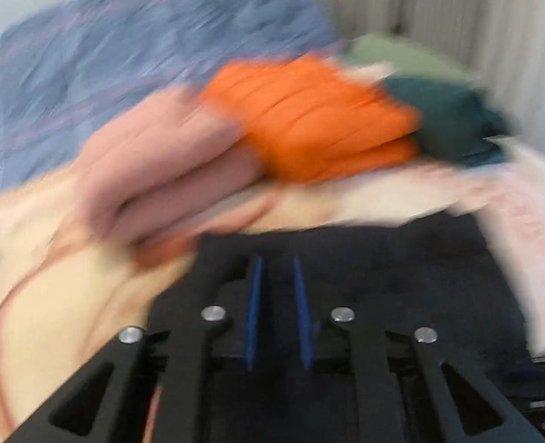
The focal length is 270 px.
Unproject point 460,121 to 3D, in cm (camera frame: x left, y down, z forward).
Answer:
(-27.1, -13.7, 30.3)

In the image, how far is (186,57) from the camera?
720 millimetres

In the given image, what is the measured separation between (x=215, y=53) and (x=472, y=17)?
1.03m

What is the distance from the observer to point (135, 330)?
70mm

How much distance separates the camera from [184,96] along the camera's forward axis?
11.57 inches

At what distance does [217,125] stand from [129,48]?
680 mm

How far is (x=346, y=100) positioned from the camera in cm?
33.2

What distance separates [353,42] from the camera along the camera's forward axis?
1070mm

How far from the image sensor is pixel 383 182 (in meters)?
0.32

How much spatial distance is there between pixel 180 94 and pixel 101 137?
0.370 ft

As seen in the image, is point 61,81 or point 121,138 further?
point 61,81

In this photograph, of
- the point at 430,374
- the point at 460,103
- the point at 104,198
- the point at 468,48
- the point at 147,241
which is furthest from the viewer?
the point at 468,48

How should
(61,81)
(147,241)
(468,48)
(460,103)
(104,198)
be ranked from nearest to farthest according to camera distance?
(104,198), (147,241), (460,103), (61,81), (468,48)

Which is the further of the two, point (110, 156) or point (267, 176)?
point (267, 176)

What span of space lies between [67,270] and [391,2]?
4.851 feet

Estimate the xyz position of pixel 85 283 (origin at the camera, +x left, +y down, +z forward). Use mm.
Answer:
(183, 67, 218)

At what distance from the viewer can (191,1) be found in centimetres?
67.4

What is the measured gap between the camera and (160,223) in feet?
0.89

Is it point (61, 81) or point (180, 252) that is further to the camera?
point (61, 81)

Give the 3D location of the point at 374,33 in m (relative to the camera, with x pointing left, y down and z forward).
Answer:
(-0.484, -0.873, 0.986)

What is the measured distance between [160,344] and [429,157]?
17.02 inches

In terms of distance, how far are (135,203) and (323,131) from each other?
21.5 centimetres

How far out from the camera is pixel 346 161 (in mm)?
311
